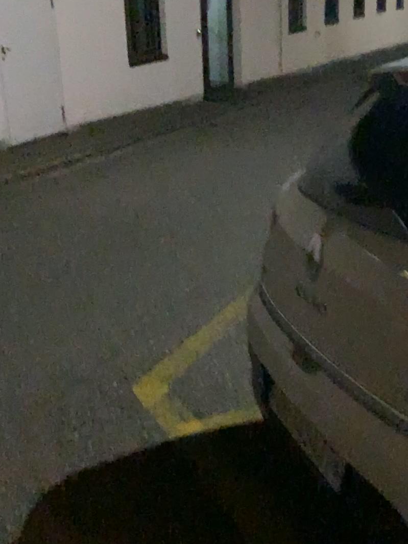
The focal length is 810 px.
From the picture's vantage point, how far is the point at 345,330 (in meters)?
1.83

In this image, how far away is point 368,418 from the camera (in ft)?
5.68

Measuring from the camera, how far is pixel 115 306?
14.9ft

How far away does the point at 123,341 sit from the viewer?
4.04 meters

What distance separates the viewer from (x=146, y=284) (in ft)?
16.0

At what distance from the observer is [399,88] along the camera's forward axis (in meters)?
2.21

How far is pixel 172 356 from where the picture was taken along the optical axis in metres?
3.80

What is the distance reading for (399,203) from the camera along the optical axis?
1.77 m

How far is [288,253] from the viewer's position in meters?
2.26

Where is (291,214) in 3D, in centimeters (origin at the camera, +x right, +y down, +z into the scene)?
(24, -16, 222)

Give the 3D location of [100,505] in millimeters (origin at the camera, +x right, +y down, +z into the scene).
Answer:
(-337, 763, 2683)
